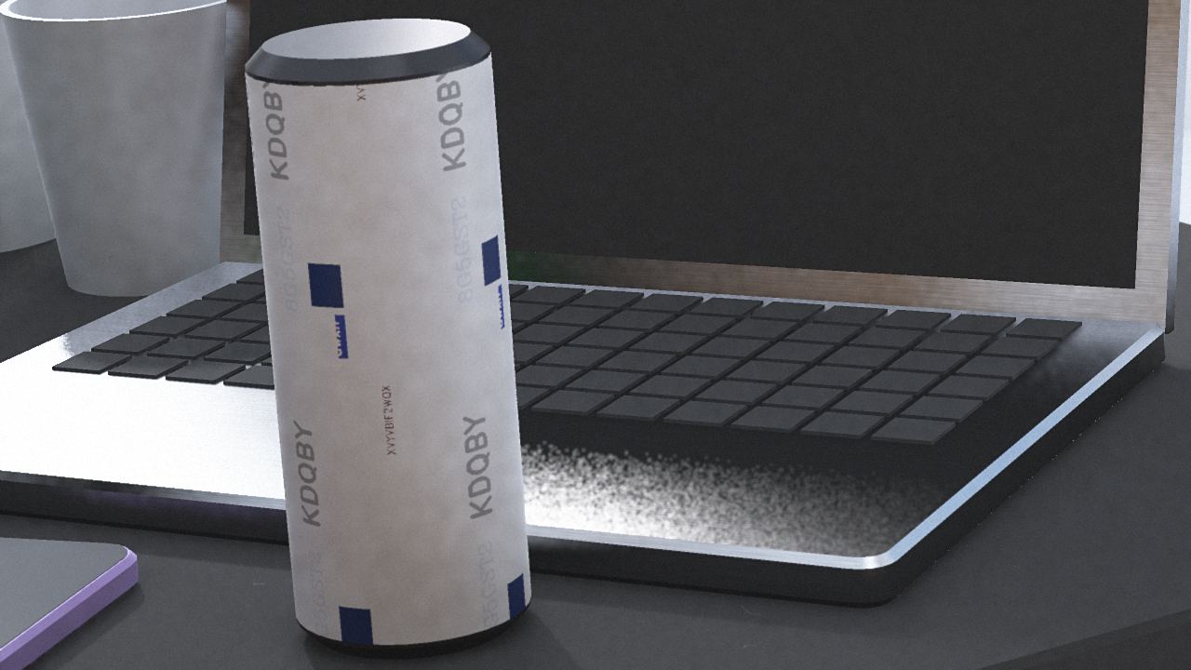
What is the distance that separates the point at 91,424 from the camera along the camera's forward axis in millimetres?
894

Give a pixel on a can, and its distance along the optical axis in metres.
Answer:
(391, 334), 0.721 metres

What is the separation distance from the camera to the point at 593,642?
2.452ft

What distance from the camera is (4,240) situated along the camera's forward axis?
44.90 inches

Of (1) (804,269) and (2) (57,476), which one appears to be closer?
(2) (57,476)

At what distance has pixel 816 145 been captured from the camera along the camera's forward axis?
0.964m

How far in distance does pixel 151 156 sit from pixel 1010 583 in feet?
1.267

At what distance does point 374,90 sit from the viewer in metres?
0.707

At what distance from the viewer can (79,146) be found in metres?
1.055

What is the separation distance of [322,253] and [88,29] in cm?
34.2

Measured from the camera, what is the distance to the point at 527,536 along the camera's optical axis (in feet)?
2.497

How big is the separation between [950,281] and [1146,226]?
0.059 metres

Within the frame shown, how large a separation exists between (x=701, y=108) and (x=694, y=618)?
257 mm

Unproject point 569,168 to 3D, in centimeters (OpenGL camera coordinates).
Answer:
(-0.8, 4.9, -100.0)

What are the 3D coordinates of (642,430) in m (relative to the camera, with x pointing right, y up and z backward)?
(0.012, -0.024, -0.857)

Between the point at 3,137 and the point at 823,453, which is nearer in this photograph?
the point at 823,453

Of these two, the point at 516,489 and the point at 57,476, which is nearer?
the point at 516,489

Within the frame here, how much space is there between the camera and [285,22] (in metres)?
1.043
